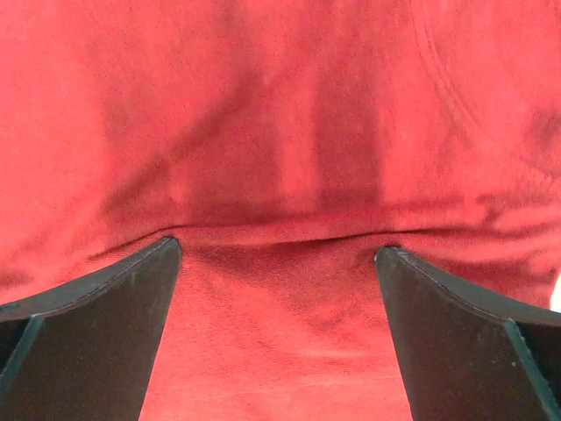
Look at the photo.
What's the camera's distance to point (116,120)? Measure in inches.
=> Roughly 5.3 in.
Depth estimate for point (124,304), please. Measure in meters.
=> Somewhere near 0.100 m.
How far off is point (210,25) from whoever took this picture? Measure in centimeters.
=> I'd estimate 12.4 cm.
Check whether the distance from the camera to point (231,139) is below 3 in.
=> No.
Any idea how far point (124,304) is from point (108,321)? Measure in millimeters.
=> The distance is about 9 mm.
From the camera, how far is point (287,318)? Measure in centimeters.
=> 15.9 cm, roughly.
